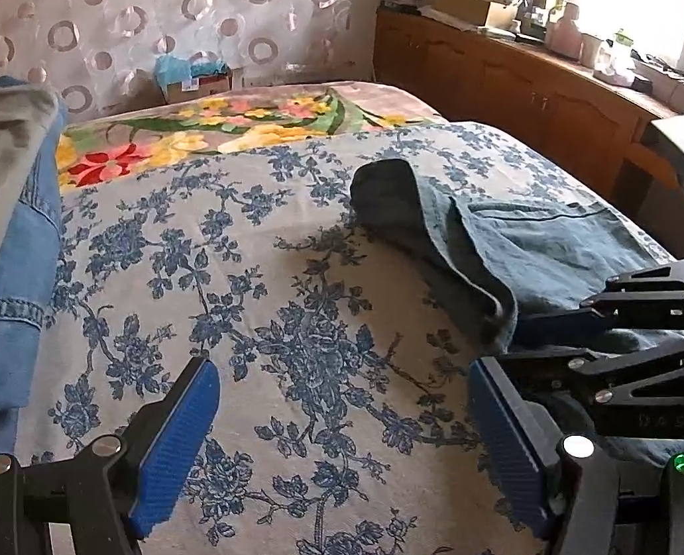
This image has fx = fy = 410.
Which is more close to camera, the surface at (460, 347) or the surface at (185, 110)?
1) the surface at (185, 110)
2) the surface at (460, 347)
Answer: 2)
hey which is further back, the surface at (297, 369) or the surface at (663, 232)
1) the surface at (297, 369)
2) the surface at (663, 232)
Answer: 2)
what's the real distance the surface at (460, 347) to the surface at (297, 369)
1) 0.09 meters
2) 0.18 meters
3) 0.05 meters
4) 0.34 meters
Answer: 1)
